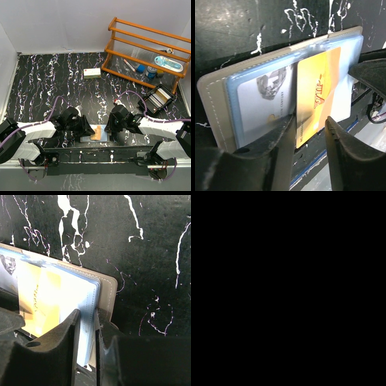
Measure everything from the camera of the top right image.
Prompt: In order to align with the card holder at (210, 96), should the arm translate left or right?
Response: left

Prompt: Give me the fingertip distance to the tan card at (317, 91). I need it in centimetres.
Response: around 2.4 centimetres

